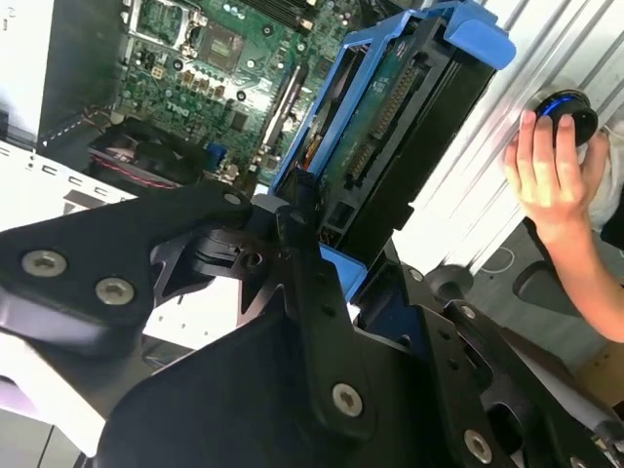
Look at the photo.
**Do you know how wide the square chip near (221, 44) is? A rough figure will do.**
~4 centimetres

